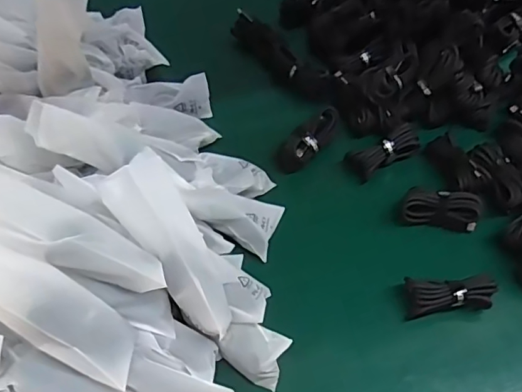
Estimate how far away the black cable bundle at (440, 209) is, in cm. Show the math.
Opposite edges: (400, 203), (481, 214)
True span ≈ 8.0 cm
Span in pixels = sqrt((481 - 400)^2 + (214 - 203)^2) = 82 px
Focal length ≈ 480 px
Distance from the camera = focal length * true span / span in pixels = 480 * 8.0 / 82 = 46.8 cm
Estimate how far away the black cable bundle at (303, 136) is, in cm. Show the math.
Opposite edges: (278, 167), (337, 111)
True span ≈ 8.8 cm
Span in pixels = sqrt((337 - 278)^2 + (167 - 111)^2) = 81 px
Distance from the camera = focal length * true span / span in pixels = 480 * 8.8 / 81 = 52.1 cm
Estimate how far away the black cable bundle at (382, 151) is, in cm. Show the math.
Opposite edges: (350, 169), (417, 134)
True span ≈ 8.1 cm
Span in pixels = sqrt((417 - 350)^2 + (169 - 134)^2) = 76 px
Distance from the camera = focal length * true span / span in pixels = 480 * 8.1 / 76 = 51.2 cm
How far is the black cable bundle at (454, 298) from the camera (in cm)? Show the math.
Opposite edges: (403, 299), (497, 286)
True span ≈ 8.5 cm
Span in pixels = sqrt((497 - 403)^2 + (299 - 286)^2) = 95 px
Distance from the camera = focal length * true span / span in pixels = 480 * 8.5 / 95 = 42.9 cm
